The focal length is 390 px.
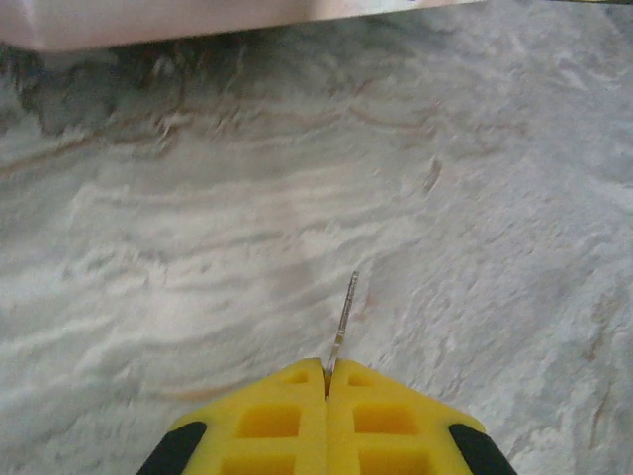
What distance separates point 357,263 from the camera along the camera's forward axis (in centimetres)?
14.2

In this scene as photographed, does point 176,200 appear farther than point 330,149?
No

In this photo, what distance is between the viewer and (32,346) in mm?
88

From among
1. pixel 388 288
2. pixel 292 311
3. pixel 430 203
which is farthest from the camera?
pixel 430 203

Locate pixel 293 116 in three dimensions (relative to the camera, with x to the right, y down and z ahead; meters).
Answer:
(-0.011, -0.049, 0.156)

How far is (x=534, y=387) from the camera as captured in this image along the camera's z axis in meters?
0.160

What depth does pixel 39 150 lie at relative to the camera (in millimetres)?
106

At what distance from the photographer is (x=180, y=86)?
13.6 centimetres

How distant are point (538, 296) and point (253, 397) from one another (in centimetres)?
16.2

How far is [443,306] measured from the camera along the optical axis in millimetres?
154

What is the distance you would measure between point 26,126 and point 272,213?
0.243 ft

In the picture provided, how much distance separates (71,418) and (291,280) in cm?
6.7

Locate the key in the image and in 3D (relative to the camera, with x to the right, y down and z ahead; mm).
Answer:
[344,316], at (8, 26, 129)

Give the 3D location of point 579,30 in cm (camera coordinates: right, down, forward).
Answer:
(26.0, -21.0, 38.8)

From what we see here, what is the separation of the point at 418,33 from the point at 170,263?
20.4cm

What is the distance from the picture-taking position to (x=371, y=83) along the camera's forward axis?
18.9cm

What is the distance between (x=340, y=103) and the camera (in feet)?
0.565
